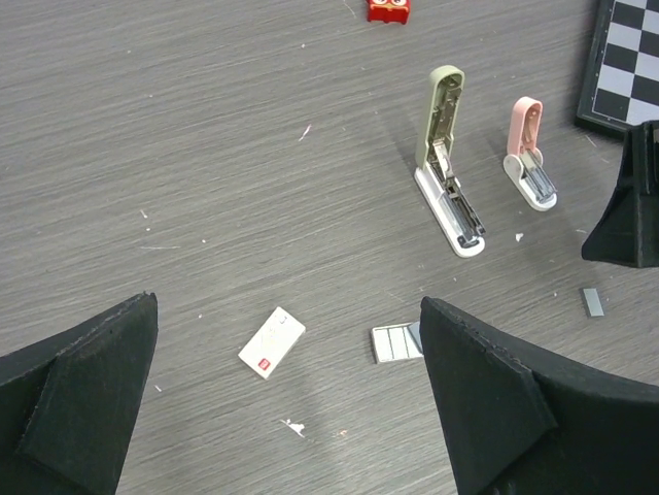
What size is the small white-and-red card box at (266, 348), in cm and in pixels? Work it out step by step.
Physical size: about 5.4 cm
Edges: (251, 367), (292, 317)
Apparent size = sqrt((292 - 251)^2 + (367 - 317)^2) = 65 px
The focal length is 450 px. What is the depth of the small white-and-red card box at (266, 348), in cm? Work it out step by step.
Depth = focal length * physical size / apparent size = 450 * 5.4 / 65 = 37.4 cm
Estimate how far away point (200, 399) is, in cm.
37.4
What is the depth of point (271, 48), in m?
0.52
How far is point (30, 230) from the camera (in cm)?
42.6
